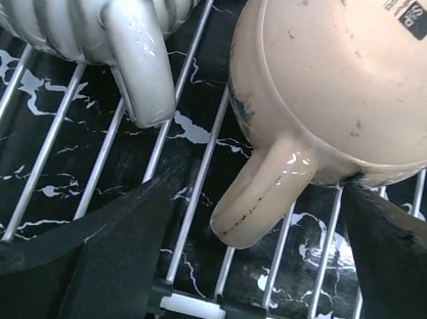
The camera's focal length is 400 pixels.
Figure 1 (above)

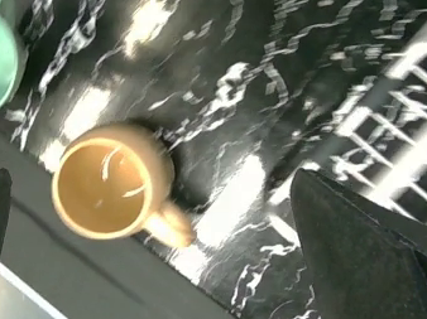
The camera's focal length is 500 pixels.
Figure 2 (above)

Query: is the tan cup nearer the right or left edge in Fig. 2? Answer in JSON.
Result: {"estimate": "left"}
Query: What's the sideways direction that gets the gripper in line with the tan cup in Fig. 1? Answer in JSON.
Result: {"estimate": "right"}
